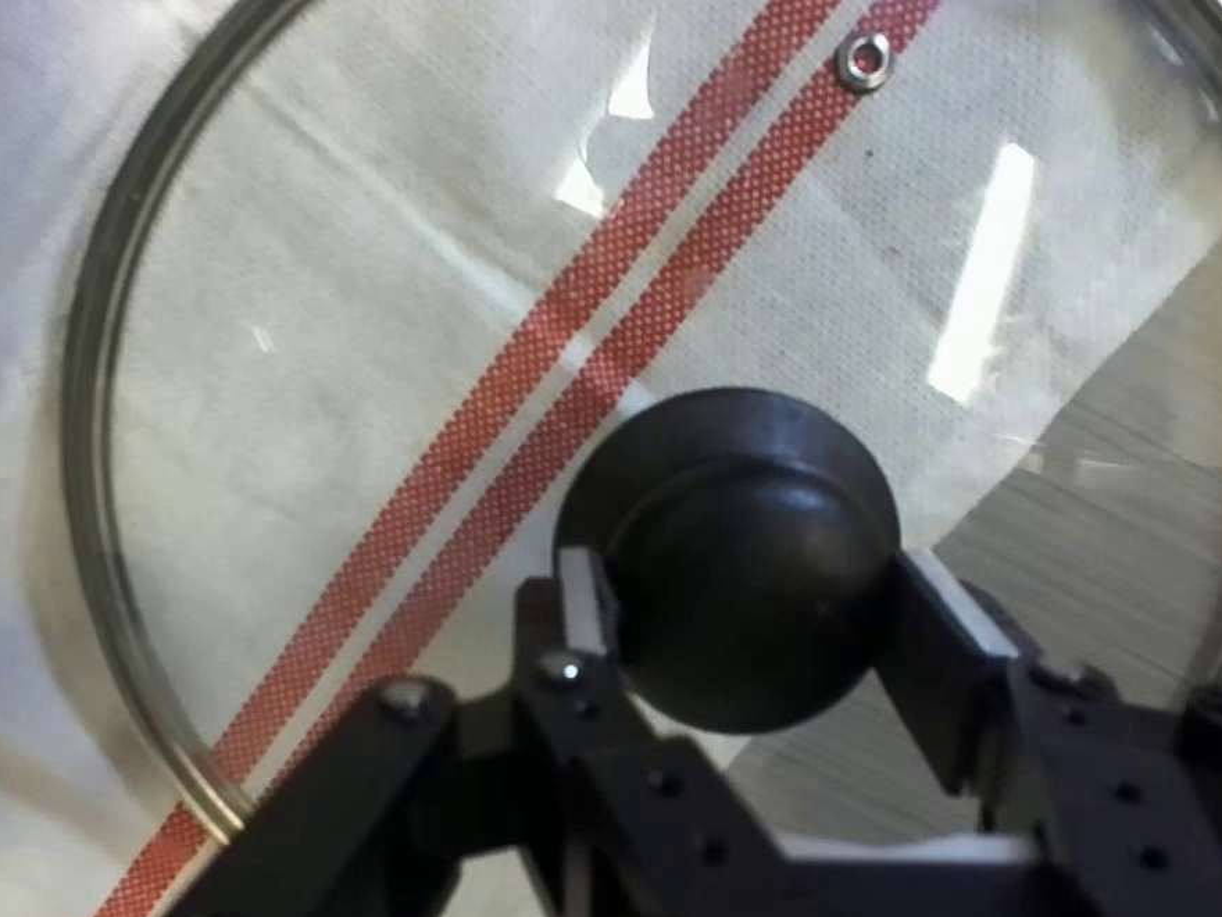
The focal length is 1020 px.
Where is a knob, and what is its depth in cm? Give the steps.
Position in the image: (753, 613)
Endpoints: (661, 401), (826, 708)
Size in the image = sqrt((826 - 661)^2 + (708 - 401)^2) = 349 px
Real size ≈ 5.8 cm
Depth = focal length * real size / size in the image = 1020 * 5.8 / 349 = 17.0 cm
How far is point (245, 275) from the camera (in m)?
0.20
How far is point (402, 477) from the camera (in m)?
0.21
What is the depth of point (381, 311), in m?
0.20
